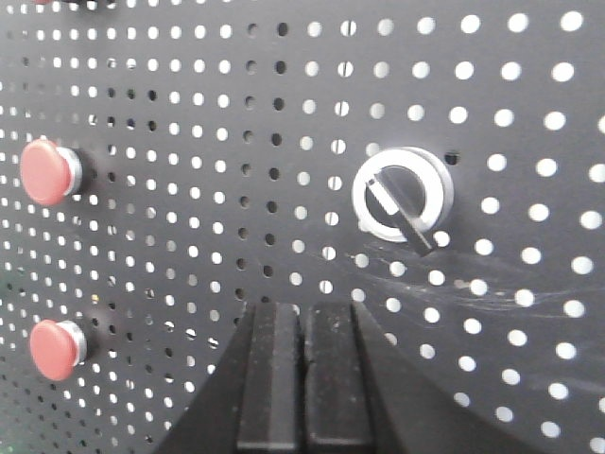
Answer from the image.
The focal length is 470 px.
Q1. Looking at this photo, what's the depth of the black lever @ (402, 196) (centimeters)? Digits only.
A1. 16.9

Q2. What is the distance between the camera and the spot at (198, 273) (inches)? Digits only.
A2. 9.7

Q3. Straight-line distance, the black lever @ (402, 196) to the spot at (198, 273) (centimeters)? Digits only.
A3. 12.5

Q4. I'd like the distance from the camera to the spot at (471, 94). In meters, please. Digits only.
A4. 0.169

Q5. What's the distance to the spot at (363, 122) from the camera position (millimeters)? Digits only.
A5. 191

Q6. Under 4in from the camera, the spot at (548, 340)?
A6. no

